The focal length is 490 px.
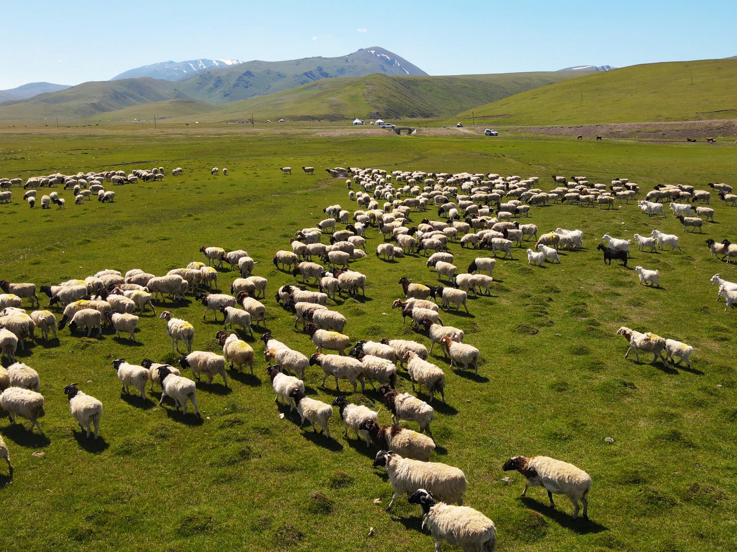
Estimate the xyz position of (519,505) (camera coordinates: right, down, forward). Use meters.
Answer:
(3.30, 5.01, 10.48)

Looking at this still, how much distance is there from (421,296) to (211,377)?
34.3 feet

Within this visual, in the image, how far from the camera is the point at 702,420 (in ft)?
43.8

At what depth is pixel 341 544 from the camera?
9600 millimetres

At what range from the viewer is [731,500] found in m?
10.3

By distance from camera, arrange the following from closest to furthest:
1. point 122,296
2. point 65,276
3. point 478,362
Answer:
1. point 478,362
2. point 122,296
3. point 65,276

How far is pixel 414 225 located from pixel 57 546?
30996 mm

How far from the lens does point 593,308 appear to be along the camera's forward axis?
72.5ft

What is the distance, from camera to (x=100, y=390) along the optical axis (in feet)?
51.1

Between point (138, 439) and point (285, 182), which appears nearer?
point (138, 439)

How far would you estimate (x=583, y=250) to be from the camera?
32.0m

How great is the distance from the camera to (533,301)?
23068 millimetres

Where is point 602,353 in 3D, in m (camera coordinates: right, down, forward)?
(8.64, 2.88, 17.60)

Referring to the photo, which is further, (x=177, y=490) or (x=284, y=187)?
(x=284, y=187)

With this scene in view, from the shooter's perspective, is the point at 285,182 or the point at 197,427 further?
the point at 285,182

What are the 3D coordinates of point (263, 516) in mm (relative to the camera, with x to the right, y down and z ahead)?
(-2178, 5043, 10278)

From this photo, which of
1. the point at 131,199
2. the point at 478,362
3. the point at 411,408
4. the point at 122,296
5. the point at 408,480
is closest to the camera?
the point at 408,480

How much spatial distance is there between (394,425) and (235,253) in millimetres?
17404

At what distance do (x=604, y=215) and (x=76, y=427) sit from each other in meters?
41.2

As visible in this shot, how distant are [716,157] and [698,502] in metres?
80.9

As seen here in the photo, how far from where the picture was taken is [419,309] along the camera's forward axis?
64.3 feet

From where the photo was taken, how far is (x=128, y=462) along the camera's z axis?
12158 mm

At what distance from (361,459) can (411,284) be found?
11638 millimetres
